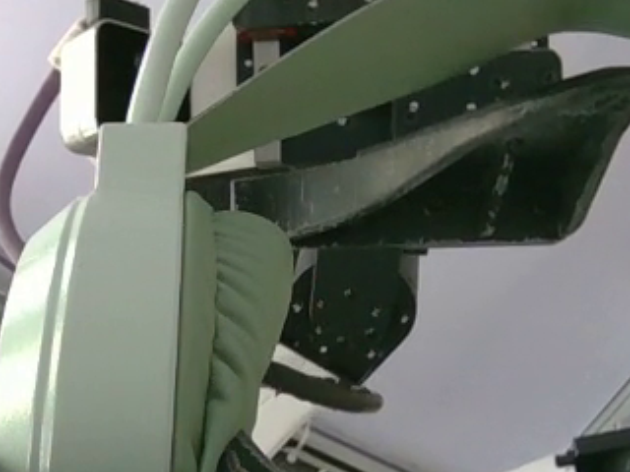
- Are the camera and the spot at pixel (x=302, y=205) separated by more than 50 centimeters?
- No.
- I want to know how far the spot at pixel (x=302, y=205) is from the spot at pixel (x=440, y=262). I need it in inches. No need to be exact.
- 20 inches.
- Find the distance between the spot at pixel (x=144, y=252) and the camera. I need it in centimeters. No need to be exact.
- 12 centimeters.
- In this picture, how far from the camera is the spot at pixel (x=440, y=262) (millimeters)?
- 769 millimeters.
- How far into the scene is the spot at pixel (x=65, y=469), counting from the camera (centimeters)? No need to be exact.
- 10 centimeters.
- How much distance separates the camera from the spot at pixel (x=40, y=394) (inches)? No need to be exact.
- 4 inches.
